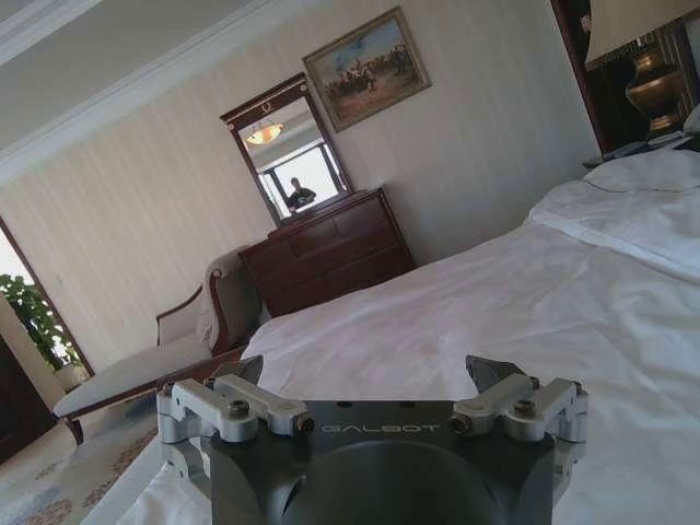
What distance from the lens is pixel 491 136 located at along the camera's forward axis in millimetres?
3207

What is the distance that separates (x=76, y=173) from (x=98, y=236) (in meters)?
0.570

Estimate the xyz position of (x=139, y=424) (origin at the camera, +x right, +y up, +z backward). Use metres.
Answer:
(-1.562, -1.210, -3.241)

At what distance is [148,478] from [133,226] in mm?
2929

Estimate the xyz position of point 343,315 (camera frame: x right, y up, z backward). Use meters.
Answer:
(-0.002, -0.152, -1.324)

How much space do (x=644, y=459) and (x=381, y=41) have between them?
3281 mm

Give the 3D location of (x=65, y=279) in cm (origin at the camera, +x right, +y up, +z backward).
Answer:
(-257.8, -12.2, -392.1)

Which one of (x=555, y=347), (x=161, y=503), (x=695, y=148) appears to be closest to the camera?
(x=555, y=347)

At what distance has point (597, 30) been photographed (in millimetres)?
1863

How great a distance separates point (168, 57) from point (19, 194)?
1886mm

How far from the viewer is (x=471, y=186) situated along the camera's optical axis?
331.1 centimetres

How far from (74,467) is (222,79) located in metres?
3.056

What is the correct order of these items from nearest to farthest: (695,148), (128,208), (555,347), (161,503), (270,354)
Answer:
(555,347), (161,503), (270,354), (695,148), (128,208)

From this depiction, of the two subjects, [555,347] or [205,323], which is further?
[205,323]

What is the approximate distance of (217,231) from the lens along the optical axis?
3.644m

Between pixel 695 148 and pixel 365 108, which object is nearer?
pixel 695 148

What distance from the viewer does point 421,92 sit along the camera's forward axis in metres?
3.199

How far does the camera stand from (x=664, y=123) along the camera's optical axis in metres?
1.894

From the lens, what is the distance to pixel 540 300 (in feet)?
2.717

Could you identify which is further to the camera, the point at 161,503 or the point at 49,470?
the point at 49,470

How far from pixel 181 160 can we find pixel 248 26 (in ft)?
3.852

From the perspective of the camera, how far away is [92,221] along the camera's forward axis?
12.329 ft

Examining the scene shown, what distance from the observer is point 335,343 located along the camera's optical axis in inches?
43.93
